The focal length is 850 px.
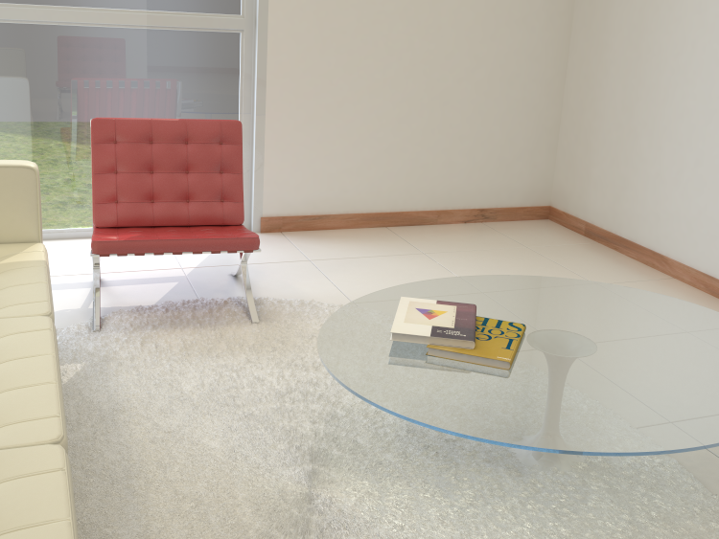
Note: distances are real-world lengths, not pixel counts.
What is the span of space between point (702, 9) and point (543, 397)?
119 inches

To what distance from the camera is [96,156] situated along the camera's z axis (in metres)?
3.89

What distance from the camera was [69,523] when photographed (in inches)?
64.4

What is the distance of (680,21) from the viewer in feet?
15.0

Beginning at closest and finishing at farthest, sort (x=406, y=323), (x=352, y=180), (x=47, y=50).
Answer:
(x=406, y=323) → (x=47, y=50) → (x=352, y=180)

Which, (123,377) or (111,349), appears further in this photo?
(111,349)

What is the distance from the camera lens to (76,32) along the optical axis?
14.7ft

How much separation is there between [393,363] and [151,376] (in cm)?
114

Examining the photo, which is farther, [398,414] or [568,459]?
[568,459]

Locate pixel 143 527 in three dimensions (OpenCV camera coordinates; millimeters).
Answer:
(-586, 698, 2347)

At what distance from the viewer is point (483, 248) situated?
5.11 m

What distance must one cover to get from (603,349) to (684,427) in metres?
0.49

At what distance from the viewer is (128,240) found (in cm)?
350

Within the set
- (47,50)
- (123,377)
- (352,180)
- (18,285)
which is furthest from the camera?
(352,180)

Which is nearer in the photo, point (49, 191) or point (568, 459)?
point (568, 459)

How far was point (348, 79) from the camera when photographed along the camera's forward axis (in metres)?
5.06

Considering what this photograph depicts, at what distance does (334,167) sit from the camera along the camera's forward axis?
17.1 feet

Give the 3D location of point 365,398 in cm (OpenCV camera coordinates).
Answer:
(2, 34, 227)

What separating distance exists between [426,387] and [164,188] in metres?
2.07

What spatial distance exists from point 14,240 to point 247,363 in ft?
3.29

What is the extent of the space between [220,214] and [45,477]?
2.36 metres

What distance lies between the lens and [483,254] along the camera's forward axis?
16.4 feet

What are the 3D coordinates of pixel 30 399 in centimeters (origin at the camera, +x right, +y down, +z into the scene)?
(-80, 31, 208)
